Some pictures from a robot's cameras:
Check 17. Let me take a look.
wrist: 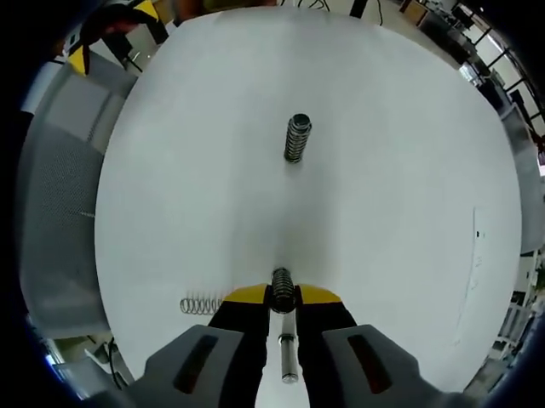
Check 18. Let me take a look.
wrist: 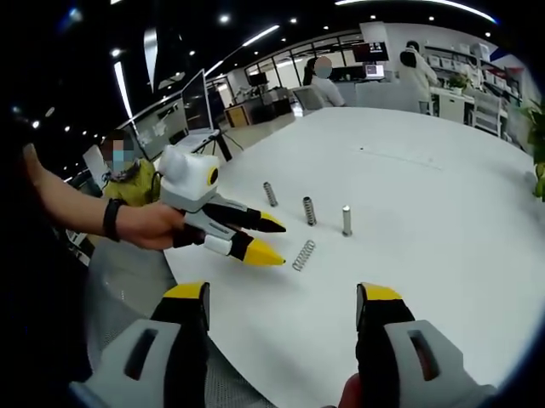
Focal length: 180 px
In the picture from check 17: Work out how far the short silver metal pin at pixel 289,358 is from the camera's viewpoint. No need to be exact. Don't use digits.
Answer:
four inches
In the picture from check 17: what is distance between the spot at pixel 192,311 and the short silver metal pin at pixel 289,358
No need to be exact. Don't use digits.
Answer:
four inches
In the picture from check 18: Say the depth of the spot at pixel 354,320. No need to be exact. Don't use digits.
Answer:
seven inches
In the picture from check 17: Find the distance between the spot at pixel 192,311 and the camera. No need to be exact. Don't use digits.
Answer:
six inches
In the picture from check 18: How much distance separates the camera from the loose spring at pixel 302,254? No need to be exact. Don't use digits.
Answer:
eleven inches
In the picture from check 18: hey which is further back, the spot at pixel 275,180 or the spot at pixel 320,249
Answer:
the spot at pixel 275,180
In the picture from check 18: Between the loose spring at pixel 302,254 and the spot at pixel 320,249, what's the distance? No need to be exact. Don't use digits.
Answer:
one inch
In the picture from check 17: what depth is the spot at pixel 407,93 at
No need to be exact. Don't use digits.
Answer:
seven inches
